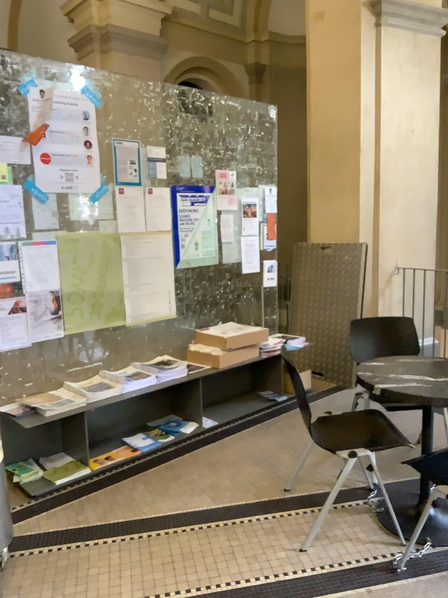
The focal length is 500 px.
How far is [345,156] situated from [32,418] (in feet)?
10.6

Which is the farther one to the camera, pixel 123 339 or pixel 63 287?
pixel 123 339

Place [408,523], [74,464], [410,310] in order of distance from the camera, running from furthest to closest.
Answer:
1. [410,310]
2. [74,464]
3. [408,523]

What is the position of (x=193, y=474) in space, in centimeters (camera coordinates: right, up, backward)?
(-18, -102, -287)

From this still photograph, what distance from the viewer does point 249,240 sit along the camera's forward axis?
4152 millimetres

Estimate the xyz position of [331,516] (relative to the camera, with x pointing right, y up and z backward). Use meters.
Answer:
(0.51, -1.05, -2.41)

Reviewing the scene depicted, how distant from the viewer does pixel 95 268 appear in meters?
3.20

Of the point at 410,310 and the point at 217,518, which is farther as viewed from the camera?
the point at 410,310

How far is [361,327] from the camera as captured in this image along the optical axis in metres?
3.13

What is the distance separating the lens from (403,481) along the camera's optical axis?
2523 mm

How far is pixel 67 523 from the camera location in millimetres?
2412

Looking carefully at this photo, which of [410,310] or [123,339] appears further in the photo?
[410,310]

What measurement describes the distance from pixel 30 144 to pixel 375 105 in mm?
2895

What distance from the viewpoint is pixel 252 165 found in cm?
407

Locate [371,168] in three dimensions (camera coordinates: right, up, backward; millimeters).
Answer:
(1264, 1115, -4320)

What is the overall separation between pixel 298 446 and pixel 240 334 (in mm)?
937

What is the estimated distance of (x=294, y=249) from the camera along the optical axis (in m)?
4.81

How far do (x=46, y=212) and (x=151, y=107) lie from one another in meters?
1.06

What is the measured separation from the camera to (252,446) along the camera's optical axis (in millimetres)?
3215

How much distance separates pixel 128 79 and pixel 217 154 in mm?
861

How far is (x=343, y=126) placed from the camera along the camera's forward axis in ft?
14.1

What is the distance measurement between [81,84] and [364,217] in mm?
2552

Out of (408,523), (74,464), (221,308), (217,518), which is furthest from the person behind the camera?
(221,308)
